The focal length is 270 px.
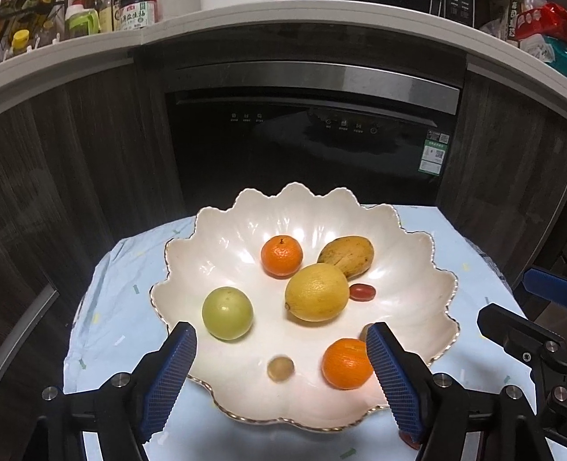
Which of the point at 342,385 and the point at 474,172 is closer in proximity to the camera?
the point at 342,385

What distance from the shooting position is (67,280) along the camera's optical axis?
0.394 metres

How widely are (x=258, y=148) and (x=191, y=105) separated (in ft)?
0.587

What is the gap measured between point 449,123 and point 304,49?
28.3cm

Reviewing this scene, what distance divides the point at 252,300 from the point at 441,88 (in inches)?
17.48

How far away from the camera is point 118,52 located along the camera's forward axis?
387 millimetres

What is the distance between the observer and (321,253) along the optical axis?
0.301 meters

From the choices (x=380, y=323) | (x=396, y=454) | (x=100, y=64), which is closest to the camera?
(x=380, y=323)

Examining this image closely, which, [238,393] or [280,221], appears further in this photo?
[280,221]

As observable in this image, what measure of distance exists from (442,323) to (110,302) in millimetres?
354

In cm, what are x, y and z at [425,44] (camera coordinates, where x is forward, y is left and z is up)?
(32.5, -23.1, 31.2)

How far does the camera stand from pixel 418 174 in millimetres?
468

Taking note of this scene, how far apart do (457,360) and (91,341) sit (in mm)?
394

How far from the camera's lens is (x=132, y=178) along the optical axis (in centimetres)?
54.1

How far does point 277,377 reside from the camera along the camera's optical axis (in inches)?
7.97

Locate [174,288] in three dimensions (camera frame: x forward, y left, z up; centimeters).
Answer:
(23.4, 10.2, -5.3)

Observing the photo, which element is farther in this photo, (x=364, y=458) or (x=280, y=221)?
(x=280, y=221)

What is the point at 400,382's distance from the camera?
0.074 meters

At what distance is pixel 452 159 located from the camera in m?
0.427

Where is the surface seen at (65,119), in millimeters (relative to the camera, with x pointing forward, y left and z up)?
(329, 375, 204)

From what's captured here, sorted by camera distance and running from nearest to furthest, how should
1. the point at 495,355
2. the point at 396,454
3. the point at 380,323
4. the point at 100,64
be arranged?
the point at 380,323, the point at 396,454, the point at 495,355, the point at 100,64

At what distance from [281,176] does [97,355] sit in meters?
0.471

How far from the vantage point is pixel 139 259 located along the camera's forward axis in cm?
33.0
